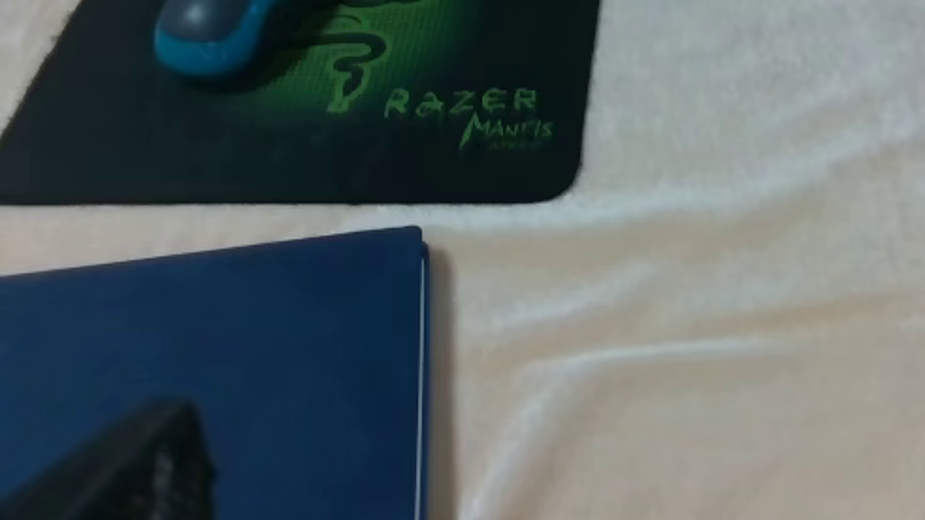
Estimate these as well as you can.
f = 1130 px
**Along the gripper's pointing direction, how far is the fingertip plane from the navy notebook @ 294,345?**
0.28 m

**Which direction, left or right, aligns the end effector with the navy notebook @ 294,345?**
left

